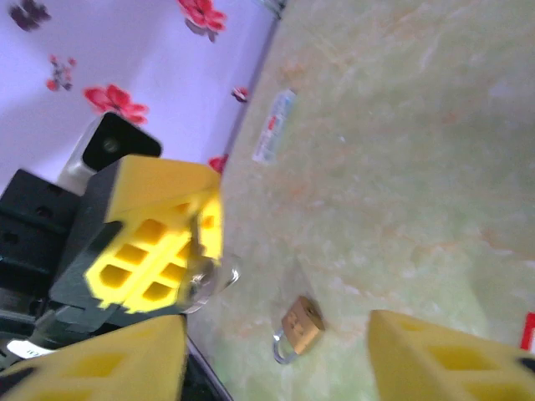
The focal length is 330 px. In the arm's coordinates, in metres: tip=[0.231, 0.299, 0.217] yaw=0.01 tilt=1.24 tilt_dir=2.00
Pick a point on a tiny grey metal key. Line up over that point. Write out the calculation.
Tiny grey metal key: pixel (202, 280)
Spot straight below the gripper: (531, 376)
Offset right in the image ≈ -0.048 m
Offset up in the image ≈ 0.028 m
Image right, in the arm's axes = (cos(yaw), sin(yaw)) = (cos(0.01), sin(0.01)) = (1.000, 0.010)
Image up, in the arm's axes = (-sin(yaw), cos(yaw)) = (-0.010, 1.000)
Move = offset right × image right + offset up × image up = -0.048 × (1.000, 0.010) + 0.028 × (-0.010, 1.000) = (-0.048, 0.028) m
Target = tip + move = (0.231, 0.299) + (-0.048, 0.028) = (0.183, 0.327) m
Length of the move = √((-0.048)² + 0.028²) = 0.056 m
Lined up to begin with (within 0.02 m)? 0.056 ≥ 0.02, so no
